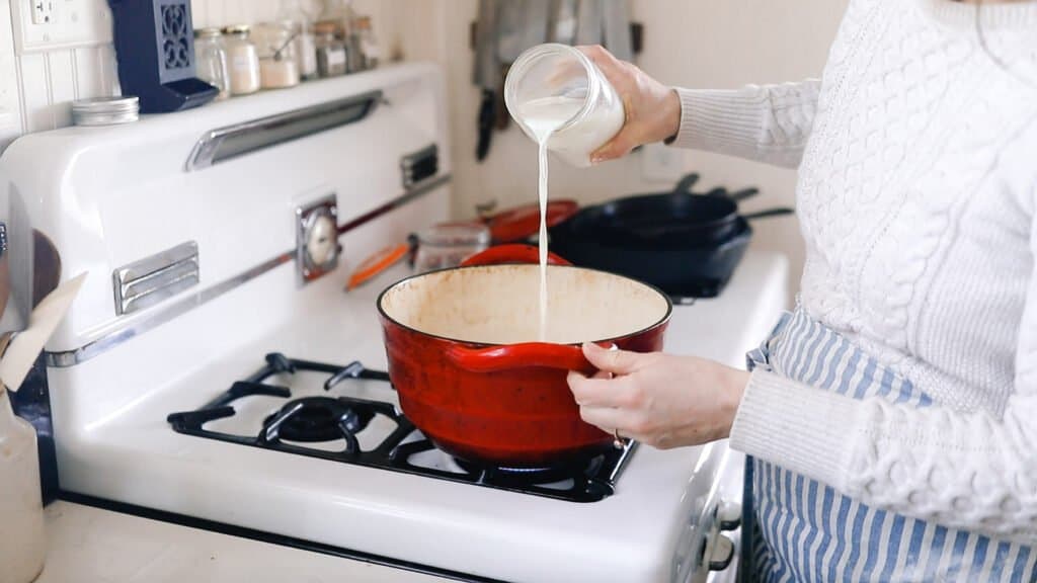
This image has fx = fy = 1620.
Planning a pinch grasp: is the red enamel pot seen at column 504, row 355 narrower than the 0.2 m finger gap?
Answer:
Nope
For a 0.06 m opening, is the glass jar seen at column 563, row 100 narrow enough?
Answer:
Nope
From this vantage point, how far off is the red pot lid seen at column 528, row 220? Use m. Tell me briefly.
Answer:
Somewhere near 1.9 m.
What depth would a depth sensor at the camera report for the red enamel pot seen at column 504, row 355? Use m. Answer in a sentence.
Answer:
It's roughly 1.3 m from the lens.
